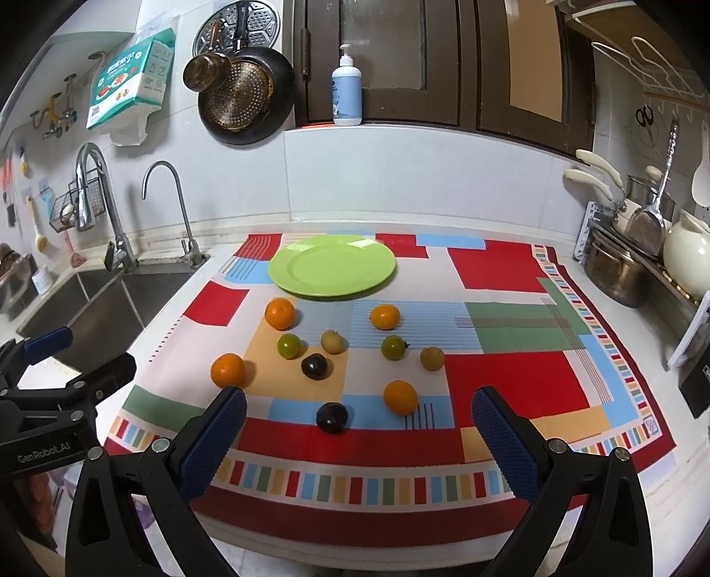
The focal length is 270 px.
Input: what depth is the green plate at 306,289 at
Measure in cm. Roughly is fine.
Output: 40
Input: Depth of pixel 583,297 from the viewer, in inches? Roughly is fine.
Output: 16
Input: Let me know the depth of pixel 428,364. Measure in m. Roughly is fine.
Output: 0.28
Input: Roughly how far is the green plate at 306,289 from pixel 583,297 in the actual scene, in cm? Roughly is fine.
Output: 52
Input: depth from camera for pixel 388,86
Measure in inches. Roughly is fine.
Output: 18
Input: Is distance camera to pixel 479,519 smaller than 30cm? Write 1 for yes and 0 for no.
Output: 1
